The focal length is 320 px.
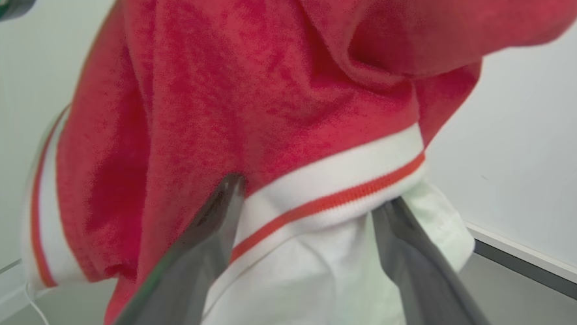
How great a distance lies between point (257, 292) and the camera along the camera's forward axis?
0.341 feet

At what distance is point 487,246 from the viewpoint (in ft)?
2.221

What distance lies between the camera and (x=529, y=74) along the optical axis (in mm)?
492

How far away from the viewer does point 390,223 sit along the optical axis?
8.4 centimetres

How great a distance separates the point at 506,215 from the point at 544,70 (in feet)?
0.989

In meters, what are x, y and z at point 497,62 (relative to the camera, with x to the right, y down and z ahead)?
(0.361, -0.174, 0.522)

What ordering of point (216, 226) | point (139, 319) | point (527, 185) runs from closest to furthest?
point (139, 319), point (216, 226), point (527, 185)

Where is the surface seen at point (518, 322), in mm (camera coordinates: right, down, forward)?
(423, 296, 545)

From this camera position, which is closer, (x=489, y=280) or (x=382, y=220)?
(x=382, y=220)

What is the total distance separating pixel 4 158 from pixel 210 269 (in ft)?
1.921

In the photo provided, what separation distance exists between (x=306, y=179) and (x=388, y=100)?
0.106ft

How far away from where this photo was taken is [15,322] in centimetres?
45.4

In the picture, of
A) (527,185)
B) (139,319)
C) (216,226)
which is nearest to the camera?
(139,319)

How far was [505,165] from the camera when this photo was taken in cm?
58.4

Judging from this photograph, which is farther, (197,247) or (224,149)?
(224,149)

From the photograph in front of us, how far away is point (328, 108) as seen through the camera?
86mm

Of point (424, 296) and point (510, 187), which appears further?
point (510, 187)

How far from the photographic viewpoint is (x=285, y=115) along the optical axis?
87 mm

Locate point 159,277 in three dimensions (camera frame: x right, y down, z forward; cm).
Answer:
(-2.7, 2.4, 6.8)

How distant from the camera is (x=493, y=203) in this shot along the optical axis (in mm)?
635

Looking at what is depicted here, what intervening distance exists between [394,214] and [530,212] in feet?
2.207

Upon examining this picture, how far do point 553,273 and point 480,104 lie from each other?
0.365 m

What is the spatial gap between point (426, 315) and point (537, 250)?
0.733m
